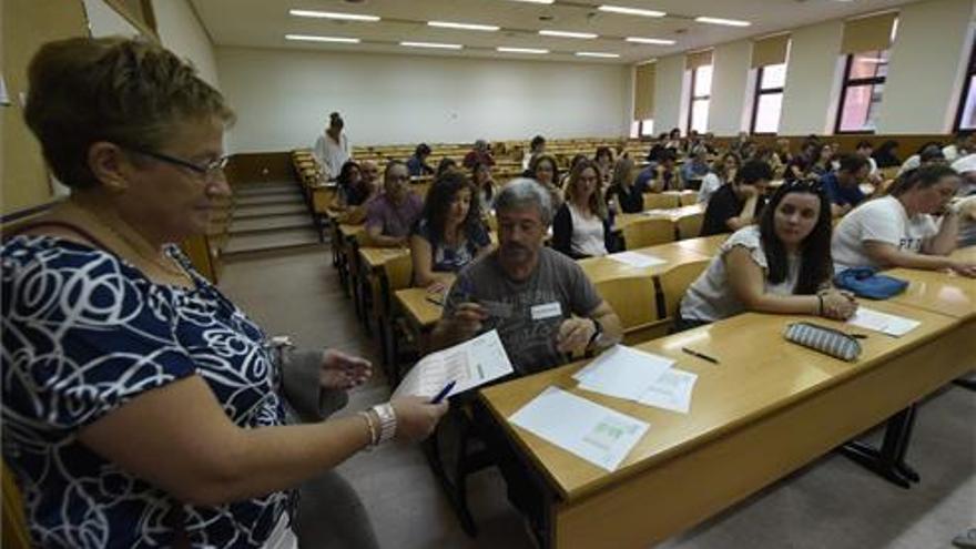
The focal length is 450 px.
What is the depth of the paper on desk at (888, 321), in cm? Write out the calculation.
Edge pixels: (853, 314), (914, 329)
Real span ≈ 25.2 cm
Apparent span = √((914 - 853)² + (329 - 314)²) = 63 px
Depth = focal length × real span / apparent span = 450 × 25.2 / 63 = 180.0 cm
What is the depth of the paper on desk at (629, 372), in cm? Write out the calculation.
Edge pixels: (573, 376), (673, 361)
Real span ≈ 32.8 cm
Apparent span = √((673 - 573)² + (376 - 361)²) = 101 px
Depth = focal length × real span / apparent span = 450 × 32.8 / 101 = 146.1 cm
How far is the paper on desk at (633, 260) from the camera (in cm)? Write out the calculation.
Edge pixels: (607, 256), (666, 262)
Real span ≈ 38.7 cm
Apparent span = √((666 - 607)² + (262 - 256)²) = 59 px
Depth = focal length × real span / apparent span = 450 × 38.7 / 59 = 295.2 cm
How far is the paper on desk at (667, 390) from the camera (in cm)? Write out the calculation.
Edge pixels: (639, 397), (690, 409)
Real span ≈ 15.5 cm
Apparent span = √((690 - 639)² + (409 - 397)²) = 52 px
Depth = focal length × real span / apparent span = 450 × 15.5 / 52 = 134.1 cm
